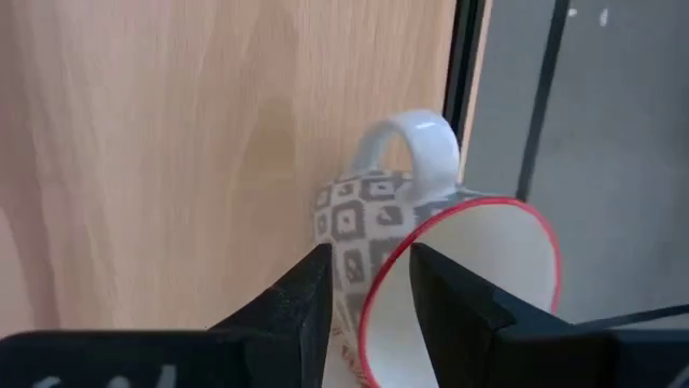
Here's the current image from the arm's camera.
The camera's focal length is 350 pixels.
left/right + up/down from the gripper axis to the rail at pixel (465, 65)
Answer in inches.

3.0 inches right, 2.2 inches up

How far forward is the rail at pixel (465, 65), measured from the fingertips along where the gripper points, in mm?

164 millimetres

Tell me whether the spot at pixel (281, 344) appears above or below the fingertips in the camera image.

below

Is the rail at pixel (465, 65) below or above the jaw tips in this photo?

above

